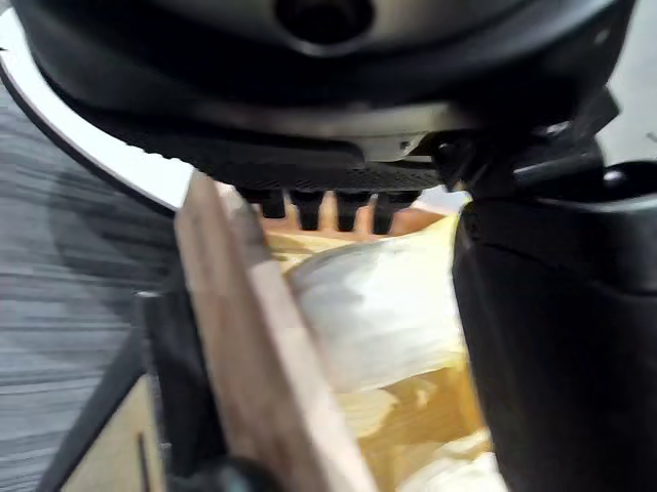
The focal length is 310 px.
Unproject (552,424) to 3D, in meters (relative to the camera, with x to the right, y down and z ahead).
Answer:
(0.041, 0.032, 0.060)

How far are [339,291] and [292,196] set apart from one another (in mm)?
52

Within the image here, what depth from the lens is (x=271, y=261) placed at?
121 millimetres

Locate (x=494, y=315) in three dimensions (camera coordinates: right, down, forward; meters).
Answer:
(0.034, 0.012, 0.068)

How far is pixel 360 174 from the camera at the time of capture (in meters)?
0.074

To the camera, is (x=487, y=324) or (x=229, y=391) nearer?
(x=487, y=324)

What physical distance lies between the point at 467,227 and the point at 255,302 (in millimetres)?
77

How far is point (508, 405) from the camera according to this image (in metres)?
0.070

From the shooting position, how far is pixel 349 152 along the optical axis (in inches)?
2.37

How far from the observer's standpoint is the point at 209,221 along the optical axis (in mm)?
136

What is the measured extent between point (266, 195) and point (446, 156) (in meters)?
0.071

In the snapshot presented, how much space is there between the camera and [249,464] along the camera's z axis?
0.371 feet

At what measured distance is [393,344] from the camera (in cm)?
14.1

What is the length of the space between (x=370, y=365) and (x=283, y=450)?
1.97 inches

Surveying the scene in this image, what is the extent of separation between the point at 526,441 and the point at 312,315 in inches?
3.48

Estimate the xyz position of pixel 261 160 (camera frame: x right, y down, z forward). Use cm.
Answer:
(-1.7, -2.1, 6.4)

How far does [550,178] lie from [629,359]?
32 millimetres

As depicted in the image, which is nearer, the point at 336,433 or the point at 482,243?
the point at 482,243

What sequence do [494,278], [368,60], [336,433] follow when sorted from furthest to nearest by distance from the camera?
[336,433] > [494,278] > [368,60]

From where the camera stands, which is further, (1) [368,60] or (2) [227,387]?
(2) [227,387]

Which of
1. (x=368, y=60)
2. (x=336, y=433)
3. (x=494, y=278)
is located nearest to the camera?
(x=368, y=60)

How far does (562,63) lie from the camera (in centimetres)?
4.4

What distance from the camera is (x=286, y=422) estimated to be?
0.102 meters
